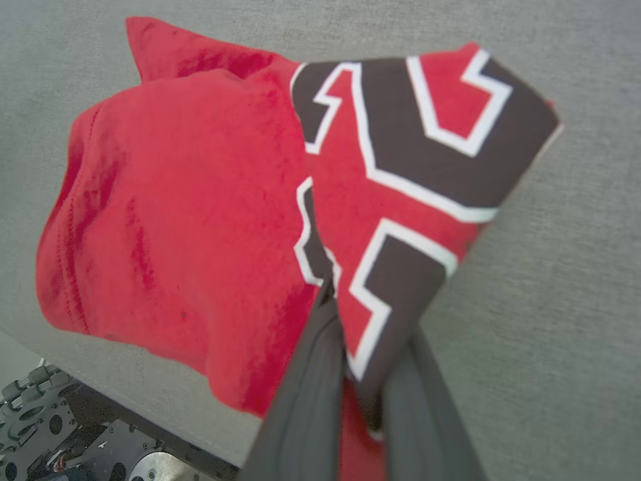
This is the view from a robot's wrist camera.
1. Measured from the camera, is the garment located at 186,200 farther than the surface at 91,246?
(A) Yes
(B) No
B
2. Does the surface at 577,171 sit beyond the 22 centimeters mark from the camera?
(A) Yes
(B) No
B
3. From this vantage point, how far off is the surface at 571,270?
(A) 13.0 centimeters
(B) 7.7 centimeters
A
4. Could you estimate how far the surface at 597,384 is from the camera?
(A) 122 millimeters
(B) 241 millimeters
A
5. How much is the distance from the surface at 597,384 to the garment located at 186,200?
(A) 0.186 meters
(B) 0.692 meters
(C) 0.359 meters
A
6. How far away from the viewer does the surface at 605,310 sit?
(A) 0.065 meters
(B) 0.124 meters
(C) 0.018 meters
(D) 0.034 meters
B
